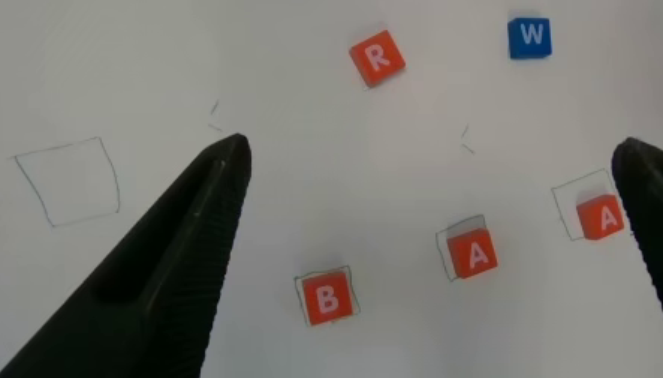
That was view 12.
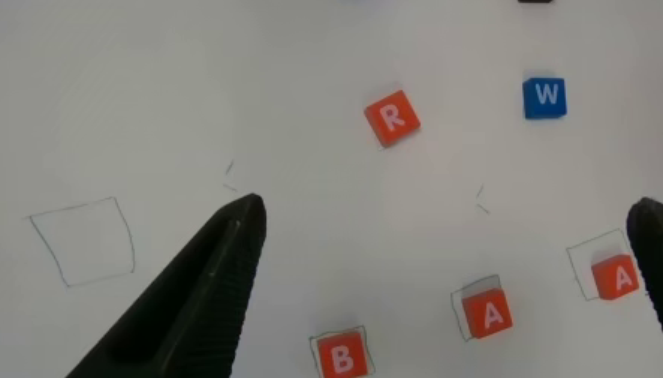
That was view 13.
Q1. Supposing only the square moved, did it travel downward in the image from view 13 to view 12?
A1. No.

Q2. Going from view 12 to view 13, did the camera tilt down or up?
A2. Up.

